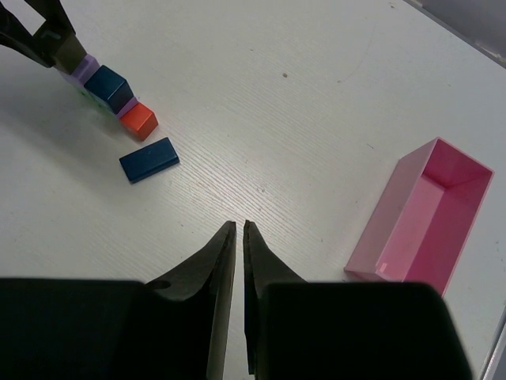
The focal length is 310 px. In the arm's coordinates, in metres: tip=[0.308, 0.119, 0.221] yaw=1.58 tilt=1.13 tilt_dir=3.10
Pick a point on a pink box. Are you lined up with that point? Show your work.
Pink box: at (413, 237)
Spot straight below the gripper: (225, 253)
Offset right in the image: about 0.231 m
Offset up in the image: about 0.021 m
Image right, in the arm's axes = (cos(yaw), sin(yaw)) = (cos(1.58), sin(1.58)) = (-0.009, 1.000)
Image up, in the arm's axes = (-sin(yaw), cos(yaw)) = (-1.000, -0.009)
Move = offset right * image right + offset up * image up = 0.231 * (-0.009, 1.000) + 0.021 * (-1.000, -0.009) = (-0.023, 0.231) m
Goal = tip + move = (0.308, 0.119) + (-0.023, 0.231) = (0.285, 0.350) m
Distance to move = sqrt((-0.023)^2 + 0.231^2) = 0.232 m
Lined up (within 0.02 m)? 0.232 >= 0.02, so no
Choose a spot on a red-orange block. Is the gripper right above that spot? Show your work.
Red-orange block: at (139, 120)
Spot straight below the gripper: (225, 253)
Offset right in the image: about -0.101 m
Offset up in the image: about 0.139 m
Image right, in the arm's axes = (cos(yaw), sin(yaw)) = (cos(1.58), sin(1.58)) = (-0.009, 1.000)
Image up, in the arm's axes = (-sin(yaw), cos(yaw)) = (-1.000, -0.009)
Move = offset right * image right + offset up * image up = -0.101 * (-0.009, 1.000) + 0.139 * (-1.000, -0.009) = (-0.138, -0.102) m
Goal = tip + move = (0.308, 0.119) + (-0.138, -0.102) = (0.170, 0.017) m
Distance to move = sqrt((-0.138)^2 + (-0.102)^2) = 0.172 m
Lined up (within 0.02 m)? 0.172 >= 0.02, so no
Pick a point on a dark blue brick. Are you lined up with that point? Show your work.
Dark blue brick: at (155, 157)
Spot straight below the gripper: (225, 253)
Offset right in the image: about -0.083 m
Offset up in the image: about 0.103 m
Image right, in the arm's axes = (cos(yaw), sin(yaw)) = (cos(1.58), sin(1.58)) = (-0.009, 1.000)
Image up, in the arm's axes = (-sin(yaw), cos(yaw)) = (-1.000, -0.009)
Move = offset right * image right + offset up * image up = -0.083 * (-0.009, 1.000) + 0.103 * (-1.000, -0.009) = (-0.102, -0.084) m
Goal = tip + move = (0.308, 0.119) + (-0.102, -0.084) = (0.206, 0.035) m
Distance to move = sqrt((-0.102)^2 + (-0.084)^2) = 0.132 m
Lined up (within 0.02 m)? 0.132 >= 0.02, so no
